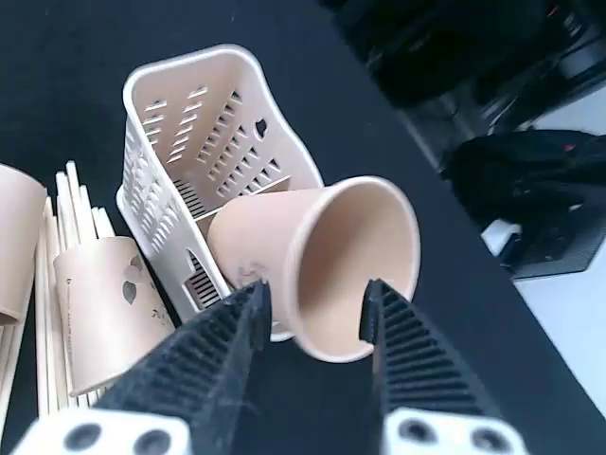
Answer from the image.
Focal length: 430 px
Query: How much greater is the camera distance to the spot at (210,16) than to the spot at (418,368)? (in cm)
Result: About 31.7 cm
Query: From this vantage point, how far off is the spot at (95,44)? (in cm)
Result: About 35.7 cm
Query: Tell me if the spot at (293,392) is nearer to the camera than 89 cm.
Result: Yes
Query: Where along the depth axis is the spot at (42,28), counting from the camera? (in cm)
Result: About 34.3 cm
Query: From where this photo was taken, how far away is the spot at (465,297)? (in cm)
Result: About 48.9 cm
Query: What depth would a depth sensor at the camera report for the spot at (96,100)? (in cm)
Result: About 34.7 cm
Query: How far from the spot at (95,44) is the spot at (293,392)? (in cm)
Result: About 33.3 cm
